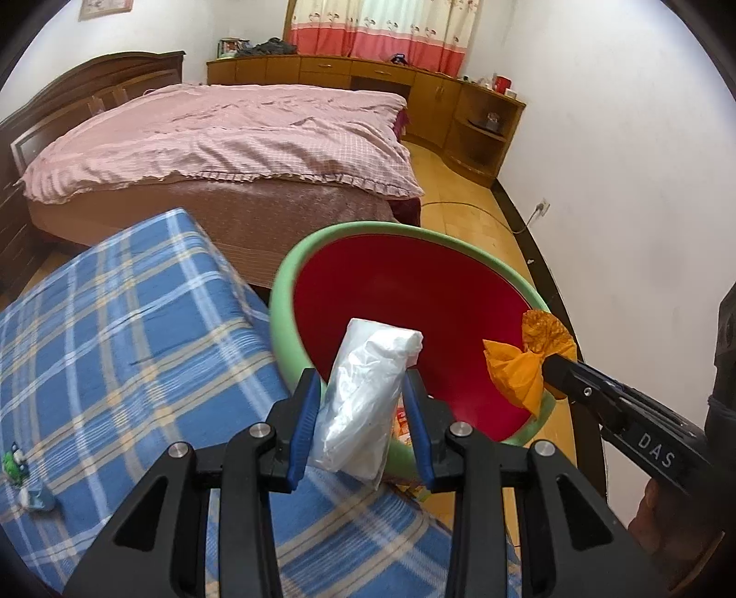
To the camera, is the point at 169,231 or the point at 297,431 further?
the point at 169,231

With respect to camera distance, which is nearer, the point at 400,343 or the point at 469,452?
the point at 469,452

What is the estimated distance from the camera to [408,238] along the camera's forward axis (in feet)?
0.961

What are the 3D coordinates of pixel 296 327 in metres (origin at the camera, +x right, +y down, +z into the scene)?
(-0.041, 0.014, 0.165)

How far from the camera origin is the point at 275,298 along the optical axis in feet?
0.583

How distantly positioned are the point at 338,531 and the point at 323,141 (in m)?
0.715

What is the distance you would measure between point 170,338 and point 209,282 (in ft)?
0.210

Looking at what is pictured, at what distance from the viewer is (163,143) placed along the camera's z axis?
60.8 centimetres

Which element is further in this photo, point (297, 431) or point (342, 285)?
point (342, 285)

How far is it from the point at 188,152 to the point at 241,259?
0.349m

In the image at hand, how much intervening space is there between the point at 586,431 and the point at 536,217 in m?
1.147

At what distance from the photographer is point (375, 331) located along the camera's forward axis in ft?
0.395

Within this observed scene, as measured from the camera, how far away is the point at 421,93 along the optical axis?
6.782ft

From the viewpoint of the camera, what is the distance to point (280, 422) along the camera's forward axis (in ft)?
0.266

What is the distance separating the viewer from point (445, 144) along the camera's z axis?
214.2cm

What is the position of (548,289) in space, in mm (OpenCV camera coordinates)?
(875, -73, 1141)

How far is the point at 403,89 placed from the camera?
2.124 meters

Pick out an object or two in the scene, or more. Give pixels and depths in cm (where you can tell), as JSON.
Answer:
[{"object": "pink quilt", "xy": [221, 138], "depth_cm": 61.3}, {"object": "crumpled clear plastic bag", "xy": [363, 391]}, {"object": "napkin", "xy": [520, 368], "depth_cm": 14.2}]
